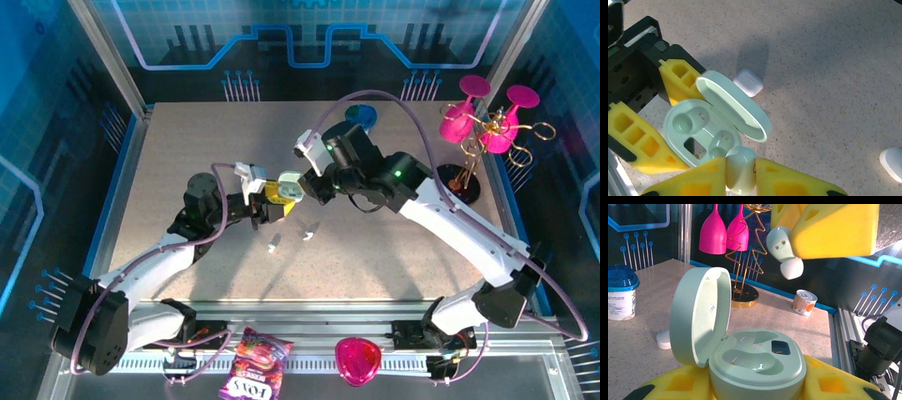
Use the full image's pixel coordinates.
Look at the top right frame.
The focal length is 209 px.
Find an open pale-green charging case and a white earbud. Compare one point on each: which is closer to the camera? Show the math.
Open pale-green charging case: at (700, 132), depth ≈ 14.1 cm
White earbud: at (740, 161), depth ≈ 8.7 cm
Compare the depths: 8.7 < 14.1
Answer: white earbud
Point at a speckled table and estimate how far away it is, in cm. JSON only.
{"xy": [822, 41], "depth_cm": 46.8}
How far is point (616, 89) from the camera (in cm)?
15.4
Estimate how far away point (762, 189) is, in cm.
6.4
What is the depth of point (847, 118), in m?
0.40
